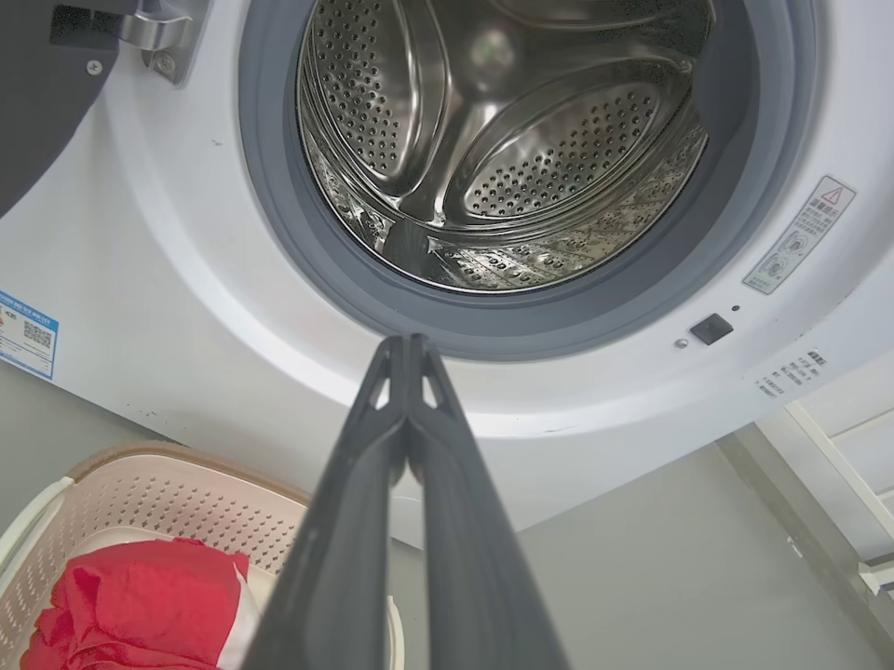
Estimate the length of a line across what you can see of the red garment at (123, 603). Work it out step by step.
Physical span ≈ 14.6 cm
Edge pixels: (52, 603), (244, 603)
Span in the image = 244 - 52 = 192 px
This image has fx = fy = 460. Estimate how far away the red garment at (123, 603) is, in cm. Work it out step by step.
Distance = focal length × physical span / span in the image = 460 × 14.6 / 192 = 35.0 cm
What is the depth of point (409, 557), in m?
0.615
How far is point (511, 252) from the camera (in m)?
0.708
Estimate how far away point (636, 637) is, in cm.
77.4
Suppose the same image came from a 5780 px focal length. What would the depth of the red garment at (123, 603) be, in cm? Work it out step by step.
Distance = focal length × physical span / span in the image = 5780 × 14.6 / 192 = 439.5 cm
